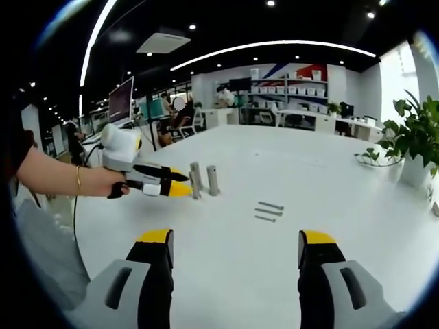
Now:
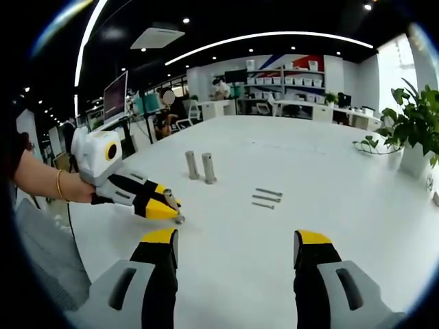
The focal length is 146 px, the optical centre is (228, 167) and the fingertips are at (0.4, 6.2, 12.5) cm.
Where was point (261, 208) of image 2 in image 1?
[263, 222]
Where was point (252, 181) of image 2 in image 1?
[253, 193]
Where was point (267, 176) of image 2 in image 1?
[270, 189]
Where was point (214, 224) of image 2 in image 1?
[217, 235]
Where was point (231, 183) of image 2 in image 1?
[234, 194]
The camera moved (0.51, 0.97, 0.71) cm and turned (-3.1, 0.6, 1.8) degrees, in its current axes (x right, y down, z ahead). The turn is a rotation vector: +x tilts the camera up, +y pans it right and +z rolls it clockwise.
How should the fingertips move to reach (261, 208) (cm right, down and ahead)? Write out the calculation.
In image 1: (263, 222)
Lens distortion: small
With the camera's turn undone = (263, 222) rotated by (3.1, -0.6, -1.8) degrees = (262, 212)
Disparity in y = 212 - 208 = 4 px, too small to triangulate
Depth by eye ≈ 23.0 cm
Right of the camera ≈ 5.5 cm
Down from the camera ≈ 6.9 cm
Offset = (right, down, depth) - fingertips = (5.5, 6.9, 23.0) - (0.4, 6.2, 12.5) = (5.1, 0.7, 10.5) cm
Between the fingers? no
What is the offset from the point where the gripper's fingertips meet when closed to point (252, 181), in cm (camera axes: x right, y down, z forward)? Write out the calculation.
In image 1: (253, 193)
Lens distortion: small
With the camera's turn undone = (253, 193) rotated by (3.1, -0.6, -1.8) degrees = (252, 184)
Disparity in y = 184 - 181 = 3 px, too small to triangulate
Depth by eye ≈ 30.2 cm
Right of the camera ≈ 4.9 cm
Down from the camera ≈ 3.1 cm
Offset = (right, down, depth) - fingertips = (4.9, 3.1, 30.2) - (0.4, 6.2, 12.5) = (4.5, -3.1, 17.7) cm
Between the fingers? no
